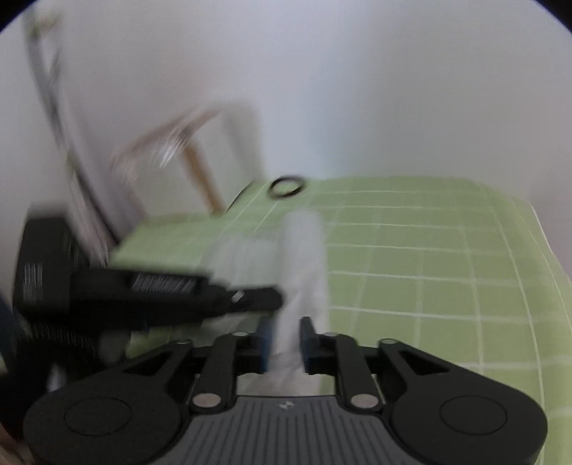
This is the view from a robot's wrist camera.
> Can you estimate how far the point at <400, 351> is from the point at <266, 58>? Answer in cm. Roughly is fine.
42 centimeters
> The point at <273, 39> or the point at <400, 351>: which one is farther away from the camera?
the point at <273, 39>
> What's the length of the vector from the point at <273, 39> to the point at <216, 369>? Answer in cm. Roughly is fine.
42 centimeters
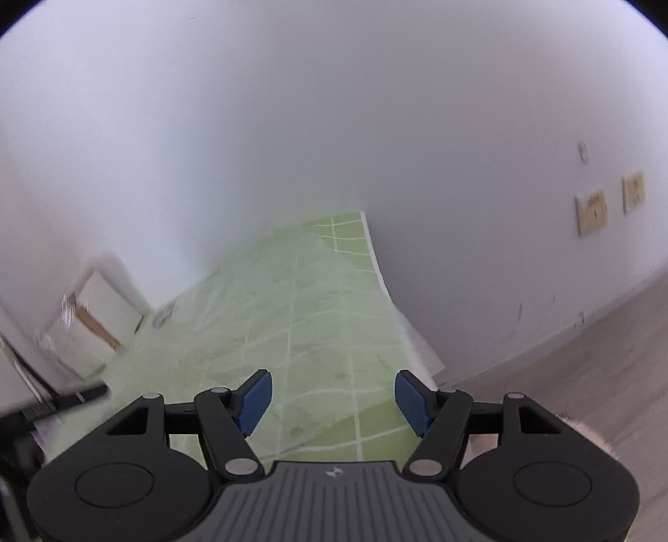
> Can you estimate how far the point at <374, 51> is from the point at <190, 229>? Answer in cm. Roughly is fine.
40 centimeters
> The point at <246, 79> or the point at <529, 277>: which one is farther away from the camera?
the point at <529, 277>
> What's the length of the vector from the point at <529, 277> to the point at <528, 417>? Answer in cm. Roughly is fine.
57 centimeters
